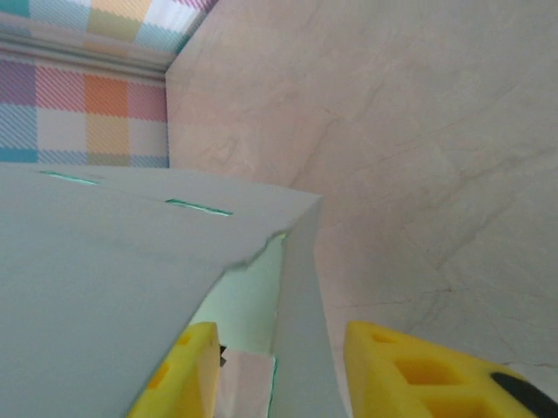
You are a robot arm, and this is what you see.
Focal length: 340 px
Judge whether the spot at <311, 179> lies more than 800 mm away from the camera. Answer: no
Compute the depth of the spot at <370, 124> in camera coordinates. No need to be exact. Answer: approx. 303 mm
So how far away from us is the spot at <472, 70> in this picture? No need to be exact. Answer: approx. 229 mm
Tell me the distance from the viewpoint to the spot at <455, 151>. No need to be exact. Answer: approx. 241 mm
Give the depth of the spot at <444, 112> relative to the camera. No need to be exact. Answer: approx. 247 mm
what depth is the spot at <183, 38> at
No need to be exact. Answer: approx. 699 mm
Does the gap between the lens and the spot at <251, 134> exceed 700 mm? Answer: no
